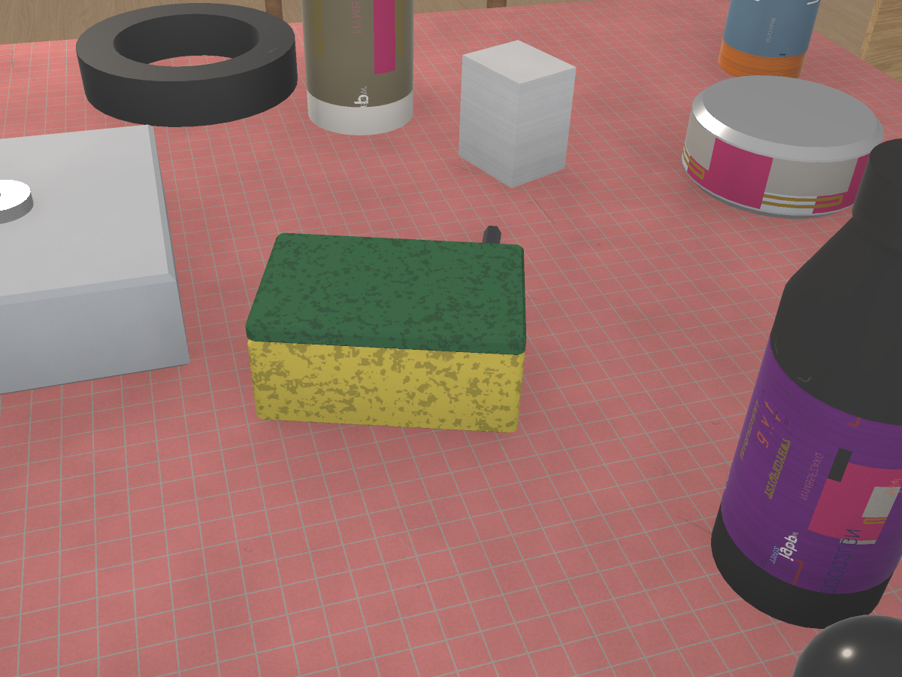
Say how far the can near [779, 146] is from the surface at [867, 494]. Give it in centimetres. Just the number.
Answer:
22
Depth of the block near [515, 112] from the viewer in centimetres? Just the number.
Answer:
42
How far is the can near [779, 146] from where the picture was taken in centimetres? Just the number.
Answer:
41
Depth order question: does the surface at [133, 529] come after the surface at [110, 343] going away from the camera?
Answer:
No.
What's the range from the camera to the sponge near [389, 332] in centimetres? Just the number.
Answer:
29
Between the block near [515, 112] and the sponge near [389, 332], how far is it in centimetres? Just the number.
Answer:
17
